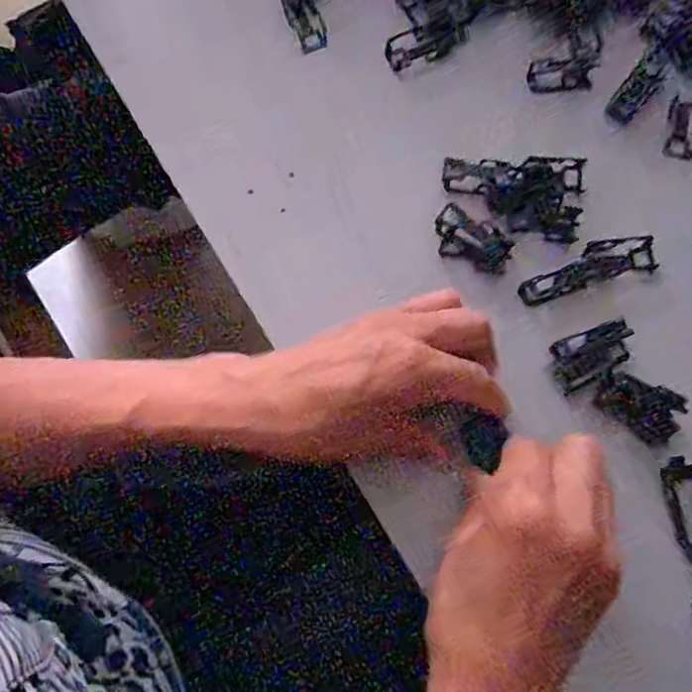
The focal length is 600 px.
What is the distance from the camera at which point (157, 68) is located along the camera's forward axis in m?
0.876

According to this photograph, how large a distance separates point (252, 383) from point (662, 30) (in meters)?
0.337

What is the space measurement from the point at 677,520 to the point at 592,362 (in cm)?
9.4

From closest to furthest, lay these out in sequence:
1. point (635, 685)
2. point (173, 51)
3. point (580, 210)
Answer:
1. point (635, 685)
2. point (580, 210)
3. point (173, 51)

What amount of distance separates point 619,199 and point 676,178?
0.123 feet

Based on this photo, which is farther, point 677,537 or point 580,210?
point 580,210

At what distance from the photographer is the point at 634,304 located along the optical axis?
0.335 meters

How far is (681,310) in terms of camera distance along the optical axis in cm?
33.4

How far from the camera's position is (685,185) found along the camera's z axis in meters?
0.357

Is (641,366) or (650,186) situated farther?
(650,186)

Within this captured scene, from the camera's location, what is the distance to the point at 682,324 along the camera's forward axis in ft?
1.085

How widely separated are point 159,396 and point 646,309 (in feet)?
0.869

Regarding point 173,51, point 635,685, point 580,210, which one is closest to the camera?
point 635,685

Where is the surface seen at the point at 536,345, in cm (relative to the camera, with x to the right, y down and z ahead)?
(10.5, 0.0, 33.2)

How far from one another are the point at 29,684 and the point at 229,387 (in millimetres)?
138

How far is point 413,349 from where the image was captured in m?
0.269

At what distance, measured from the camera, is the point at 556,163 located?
1.167ft

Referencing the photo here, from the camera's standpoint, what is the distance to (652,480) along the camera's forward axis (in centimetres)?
32.5

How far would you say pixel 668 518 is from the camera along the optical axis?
1.050ft

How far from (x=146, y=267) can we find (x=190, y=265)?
50 mm

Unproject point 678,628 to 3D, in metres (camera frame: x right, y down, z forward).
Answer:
(0.169, 0.143, 0.305)

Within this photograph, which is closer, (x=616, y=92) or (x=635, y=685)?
(x=635, y=685)

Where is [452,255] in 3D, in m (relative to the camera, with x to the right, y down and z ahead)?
(0.063, -0.053, 0.353)
